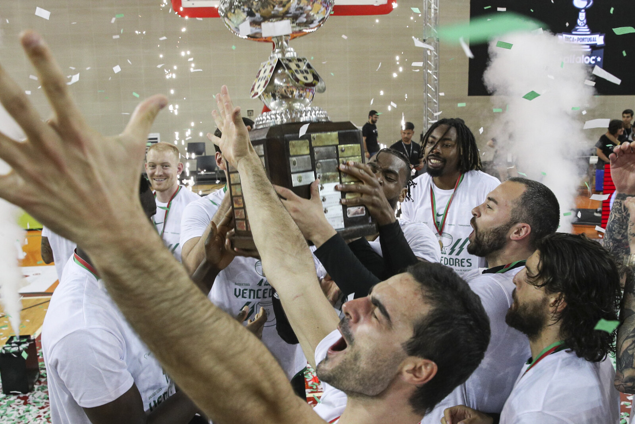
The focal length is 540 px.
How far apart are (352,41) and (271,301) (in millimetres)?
10367

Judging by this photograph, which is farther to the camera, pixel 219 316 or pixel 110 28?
pixel 110 28

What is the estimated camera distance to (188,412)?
1637 mm

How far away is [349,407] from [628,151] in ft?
5.63

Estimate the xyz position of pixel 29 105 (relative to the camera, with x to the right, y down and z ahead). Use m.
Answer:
(-0.26, -0.10, 0.51)

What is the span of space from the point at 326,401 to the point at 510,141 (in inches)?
441

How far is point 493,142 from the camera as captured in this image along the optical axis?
11769 mm

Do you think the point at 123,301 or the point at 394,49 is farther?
the point at 394,49

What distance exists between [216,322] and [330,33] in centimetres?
1190

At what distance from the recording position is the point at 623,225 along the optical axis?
2253 millimetres

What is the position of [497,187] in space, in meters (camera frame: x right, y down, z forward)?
(0.74, -0.10, 2.17)

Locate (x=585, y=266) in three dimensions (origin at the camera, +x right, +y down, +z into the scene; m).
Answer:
(0.78, 0.16, 1.52)

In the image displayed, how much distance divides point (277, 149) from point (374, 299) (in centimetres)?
73

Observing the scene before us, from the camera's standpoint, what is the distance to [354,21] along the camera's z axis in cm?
1185

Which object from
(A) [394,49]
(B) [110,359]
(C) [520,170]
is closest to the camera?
(B) [110,359]

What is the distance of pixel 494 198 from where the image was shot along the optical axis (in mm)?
2112

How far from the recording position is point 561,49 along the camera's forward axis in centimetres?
1061

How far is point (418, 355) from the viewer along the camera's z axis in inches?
43.3

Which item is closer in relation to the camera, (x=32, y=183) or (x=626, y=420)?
(x=32, y=183)

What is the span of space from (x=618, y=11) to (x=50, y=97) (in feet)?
40.4

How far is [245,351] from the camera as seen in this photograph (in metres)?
0.67

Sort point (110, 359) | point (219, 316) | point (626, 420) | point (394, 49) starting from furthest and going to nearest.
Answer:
point (394, 49) > point (626, 420) > point (110, 359) > point (219, 316)

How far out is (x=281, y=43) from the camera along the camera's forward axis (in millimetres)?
2090
